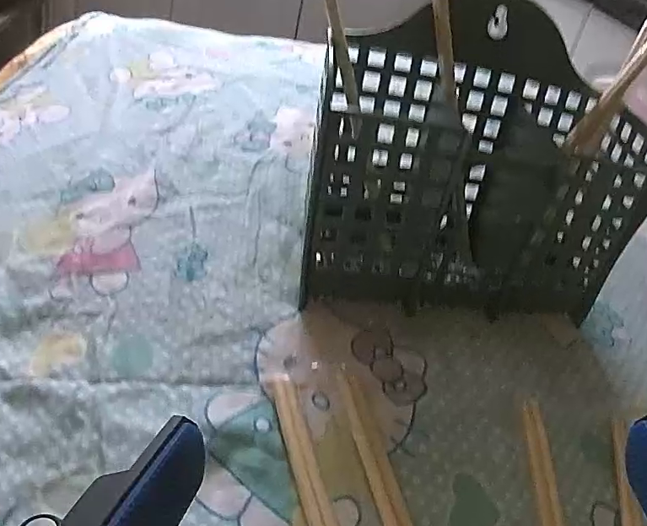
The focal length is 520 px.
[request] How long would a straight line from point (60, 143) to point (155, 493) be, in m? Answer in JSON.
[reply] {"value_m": 0.342}
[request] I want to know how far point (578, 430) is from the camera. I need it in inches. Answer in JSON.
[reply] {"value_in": 8.7}
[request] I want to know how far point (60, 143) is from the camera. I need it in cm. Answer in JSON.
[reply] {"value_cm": 35.3}
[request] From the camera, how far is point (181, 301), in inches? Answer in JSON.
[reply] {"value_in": 10.0}
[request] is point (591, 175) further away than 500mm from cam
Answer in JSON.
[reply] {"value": false}
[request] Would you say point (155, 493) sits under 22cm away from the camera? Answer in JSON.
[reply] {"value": true}
